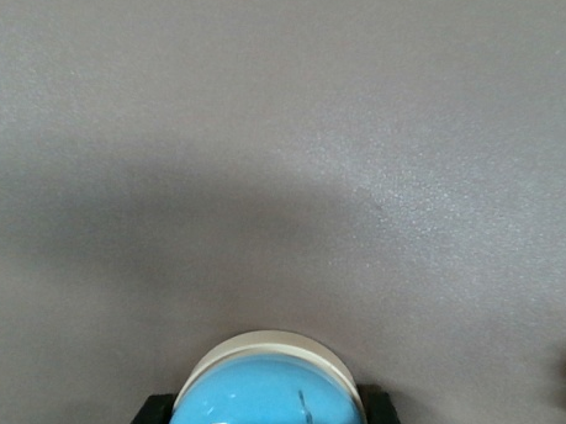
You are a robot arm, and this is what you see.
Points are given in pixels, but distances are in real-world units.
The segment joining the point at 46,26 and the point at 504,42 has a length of 14.4 cm.
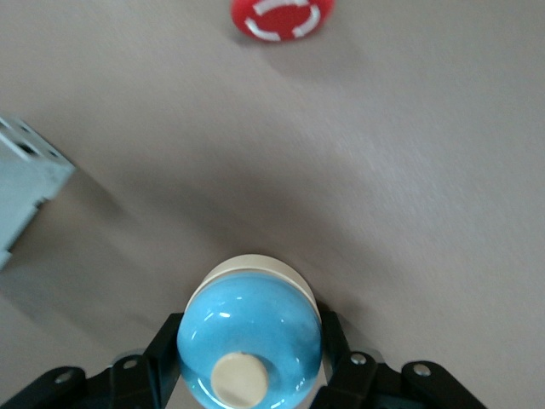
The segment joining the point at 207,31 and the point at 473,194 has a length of 13.5 cm.
